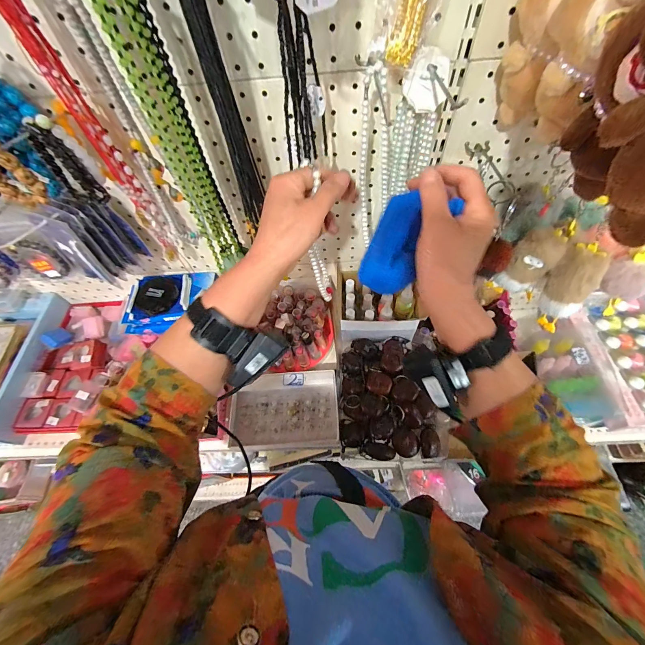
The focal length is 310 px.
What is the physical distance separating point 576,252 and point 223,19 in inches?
17.66

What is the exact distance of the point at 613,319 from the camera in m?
0.60

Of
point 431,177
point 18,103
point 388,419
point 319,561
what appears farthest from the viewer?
point 388,419

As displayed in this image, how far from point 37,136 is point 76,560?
367 millimetres

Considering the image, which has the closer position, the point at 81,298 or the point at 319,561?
the point at 319,561

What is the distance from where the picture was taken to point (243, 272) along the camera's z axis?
0.29 m

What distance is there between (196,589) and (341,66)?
1.543ft

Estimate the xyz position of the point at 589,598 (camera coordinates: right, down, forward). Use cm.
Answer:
(16.8, 17.4, 19.2)

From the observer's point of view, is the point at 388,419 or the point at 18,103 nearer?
the point at 18,103

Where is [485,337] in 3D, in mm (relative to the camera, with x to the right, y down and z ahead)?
(148, 14, 281)

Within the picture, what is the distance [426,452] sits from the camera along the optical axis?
1.619 ft

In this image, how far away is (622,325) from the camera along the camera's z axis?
60.5 cm

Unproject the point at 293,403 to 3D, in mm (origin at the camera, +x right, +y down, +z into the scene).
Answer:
(-52, 144, 544)

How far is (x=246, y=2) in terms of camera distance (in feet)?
0.93

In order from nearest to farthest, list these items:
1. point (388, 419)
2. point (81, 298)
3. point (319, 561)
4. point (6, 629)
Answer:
point (6, 629) < point (319, 561) < point (388, 419) < point (81, 298)

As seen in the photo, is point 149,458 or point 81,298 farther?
point 81,298

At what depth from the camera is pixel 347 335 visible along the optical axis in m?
0.62

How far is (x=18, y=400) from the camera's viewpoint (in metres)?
0.54

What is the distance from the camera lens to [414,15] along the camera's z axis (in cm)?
26.6

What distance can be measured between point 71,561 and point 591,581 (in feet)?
1.09

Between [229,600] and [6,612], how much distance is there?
0.12 m

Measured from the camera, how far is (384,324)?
0.56 m

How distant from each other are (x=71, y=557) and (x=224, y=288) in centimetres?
21.6
